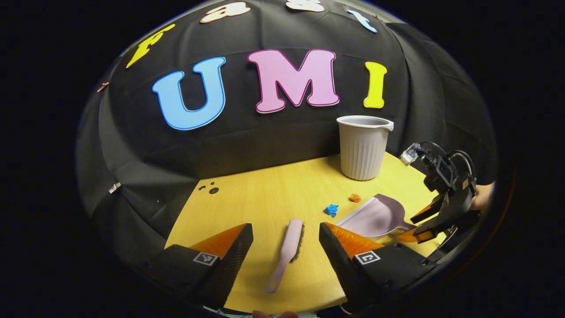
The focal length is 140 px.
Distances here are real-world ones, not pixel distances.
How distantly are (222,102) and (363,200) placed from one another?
2.098ft

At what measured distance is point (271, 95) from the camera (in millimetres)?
460

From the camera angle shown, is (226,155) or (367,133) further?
(226,155)

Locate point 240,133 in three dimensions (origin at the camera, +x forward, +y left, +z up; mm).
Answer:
(536, 164, 129)

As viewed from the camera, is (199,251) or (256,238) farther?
(256,238)

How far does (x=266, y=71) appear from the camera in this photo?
15.86 inches

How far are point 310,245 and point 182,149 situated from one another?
0.641 meters

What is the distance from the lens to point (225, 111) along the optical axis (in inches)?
18.29

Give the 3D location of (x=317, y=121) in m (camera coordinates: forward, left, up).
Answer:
(0.562, -0.149, 0.192)

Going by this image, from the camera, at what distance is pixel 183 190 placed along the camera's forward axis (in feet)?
2.164

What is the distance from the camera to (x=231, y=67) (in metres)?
0.376

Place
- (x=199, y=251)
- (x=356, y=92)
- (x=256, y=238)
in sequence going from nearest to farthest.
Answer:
(x=199, y=251), (x=256, y=238), (x=356, y=92)

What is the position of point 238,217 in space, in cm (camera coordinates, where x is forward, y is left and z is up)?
(45.3, 15.7, -22.5)

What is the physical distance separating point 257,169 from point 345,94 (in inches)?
23.41

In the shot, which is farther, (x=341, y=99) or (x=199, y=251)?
(x=341, y=99)

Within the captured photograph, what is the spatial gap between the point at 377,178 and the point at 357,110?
0.358 metres

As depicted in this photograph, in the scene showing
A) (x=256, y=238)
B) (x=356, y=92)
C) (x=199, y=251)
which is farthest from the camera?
(x=356, y=92)

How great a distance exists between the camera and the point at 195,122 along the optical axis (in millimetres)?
451

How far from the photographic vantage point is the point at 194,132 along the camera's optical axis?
0.484 metres

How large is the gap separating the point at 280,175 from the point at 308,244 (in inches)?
16.01

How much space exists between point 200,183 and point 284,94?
26.96 inches

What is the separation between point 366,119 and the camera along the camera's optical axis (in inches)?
20.68

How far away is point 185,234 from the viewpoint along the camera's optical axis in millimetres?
365
